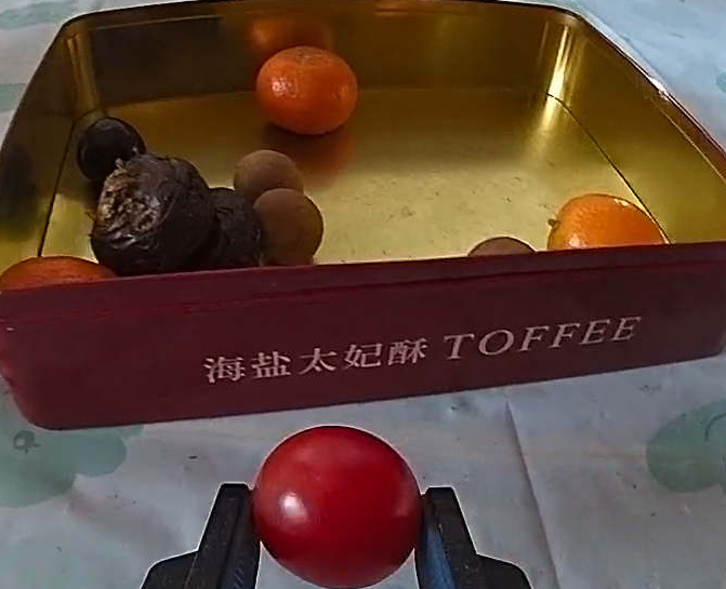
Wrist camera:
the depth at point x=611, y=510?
16.3 cm.
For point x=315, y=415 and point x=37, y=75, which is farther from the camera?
Point x=37, y=75.
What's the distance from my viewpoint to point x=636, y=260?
16.3 cm.
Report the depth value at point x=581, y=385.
19.3 cm.
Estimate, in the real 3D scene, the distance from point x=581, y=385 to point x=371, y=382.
6.6 cm.
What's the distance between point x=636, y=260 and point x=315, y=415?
9.5 cm.
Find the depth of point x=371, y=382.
17.7 cm.
